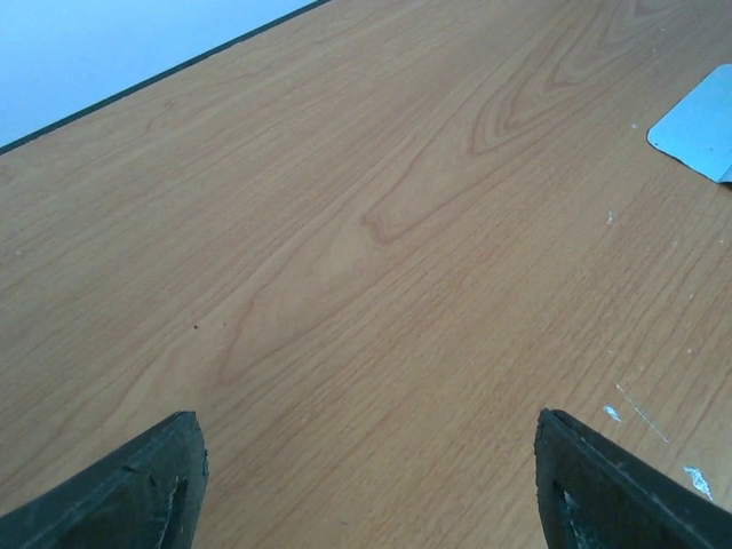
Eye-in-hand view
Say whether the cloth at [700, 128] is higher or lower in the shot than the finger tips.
higher
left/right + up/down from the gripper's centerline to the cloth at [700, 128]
right: 223 mm; up: 37 mm
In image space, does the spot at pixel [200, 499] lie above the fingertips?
no
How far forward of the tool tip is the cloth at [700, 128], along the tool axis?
approximately 243 mm
